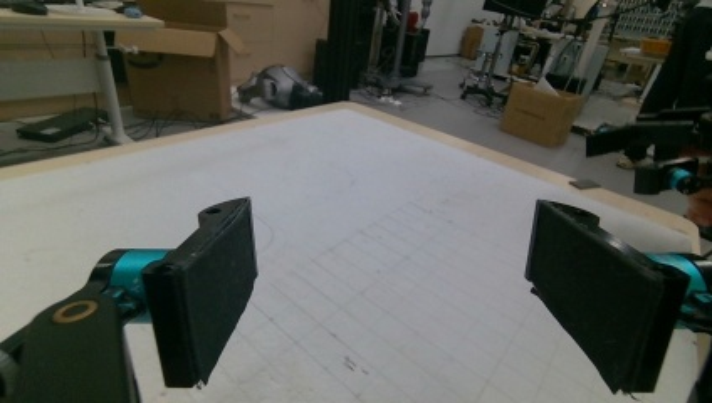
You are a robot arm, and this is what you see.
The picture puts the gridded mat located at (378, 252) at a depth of 0.30 meters.
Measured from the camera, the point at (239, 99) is 2.56 meters away.
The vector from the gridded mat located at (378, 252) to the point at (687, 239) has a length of 0.35 meters.
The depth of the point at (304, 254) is 0.28 meters.
